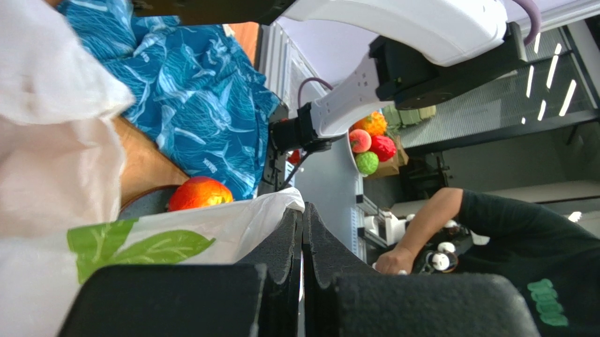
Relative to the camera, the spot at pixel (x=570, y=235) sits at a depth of seven hundred eighty millimetres.
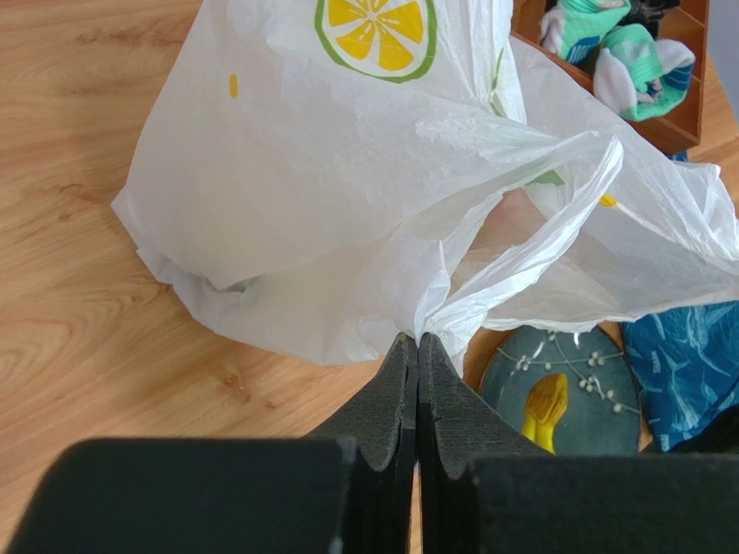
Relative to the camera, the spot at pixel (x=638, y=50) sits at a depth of five hundred seventeen millimetres.
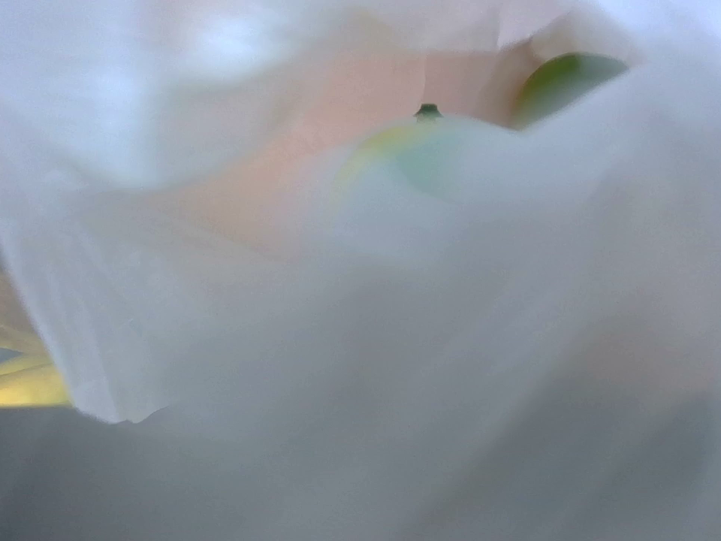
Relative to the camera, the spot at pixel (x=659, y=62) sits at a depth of two hundred eighty-nine millimetres.
